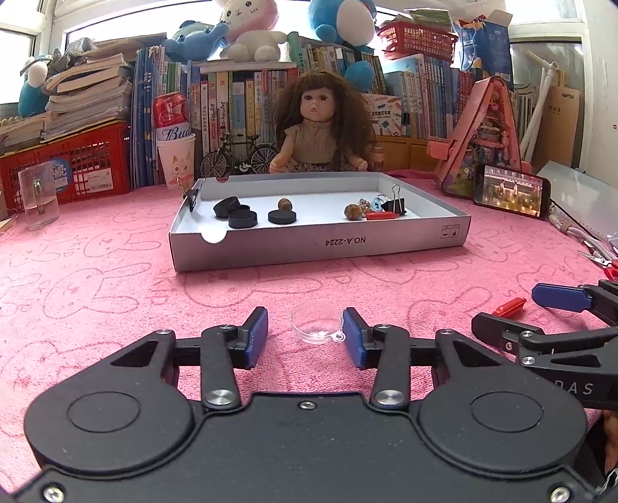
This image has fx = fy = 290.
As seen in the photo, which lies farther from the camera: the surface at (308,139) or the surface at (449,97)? The surface at (449,97)
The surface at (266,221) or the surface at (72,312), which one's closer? The surface at (72,312)
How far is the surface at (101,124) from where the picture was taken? 41.9 centimeters
